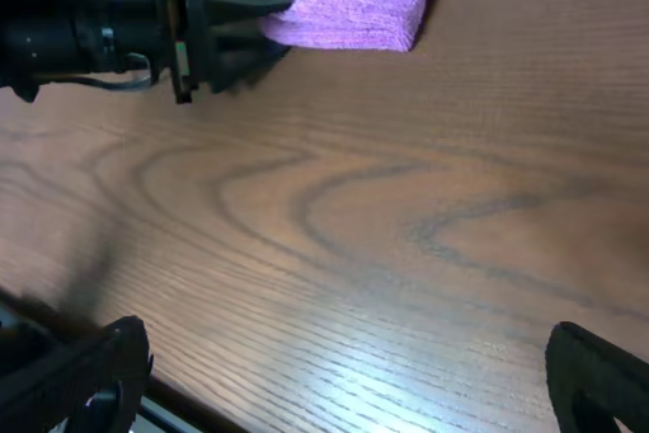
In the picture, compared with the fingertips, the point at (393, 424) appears lower.
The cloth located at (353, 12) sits 27.6 cm from the gripper's fingertips.
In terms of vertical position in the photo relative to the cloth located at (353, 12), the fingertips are further down.
